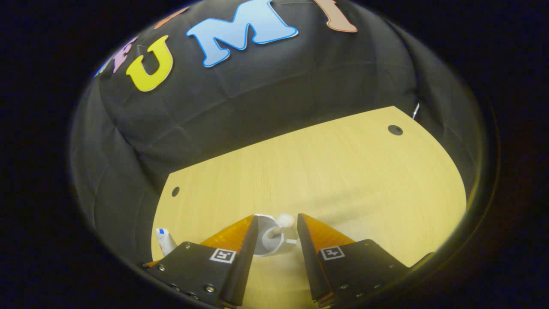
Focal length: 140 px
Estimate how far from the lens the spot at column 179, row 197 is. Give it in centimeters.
46.9 centimeters
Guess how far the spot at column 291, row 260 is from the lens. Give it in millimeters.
204 millimeters
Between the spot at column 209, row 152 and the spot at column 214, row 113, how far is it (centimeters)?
24.2 centimeters
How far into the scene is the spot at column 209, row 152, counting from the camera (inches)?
26.7 inches
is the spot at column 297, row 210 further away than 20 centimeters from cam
yes
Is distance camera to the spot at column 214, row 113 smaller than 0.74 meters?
yes
